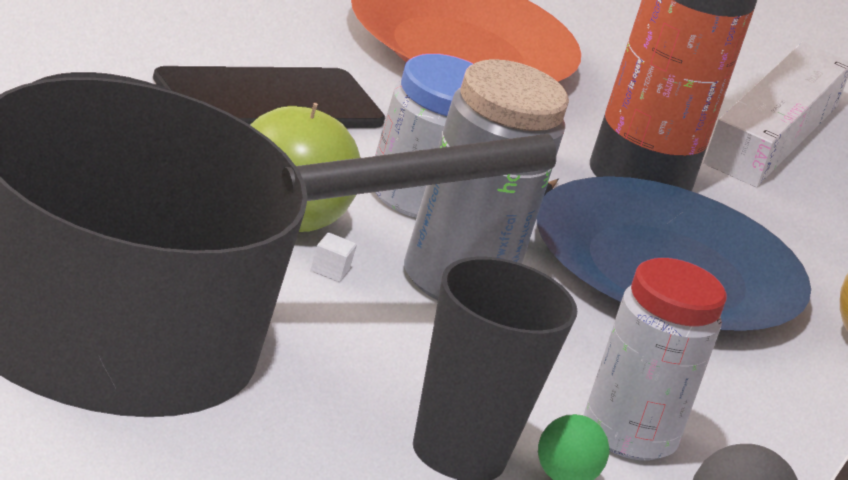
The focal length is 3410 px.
Q: Pixel 527,126 is how far from the camera?
1. 7.0ft 2. 3.3ft
A: 1.
Q: Distance of pixel 283,72 relative to pixel 831,365?
1. 1.5ft 2. 1.0ft
A: 1.
Q: Which one's nearer, the plate at pixel 473,31 or the jar at pixel 487,201?
1. the plate 2. the jar
A: 2.
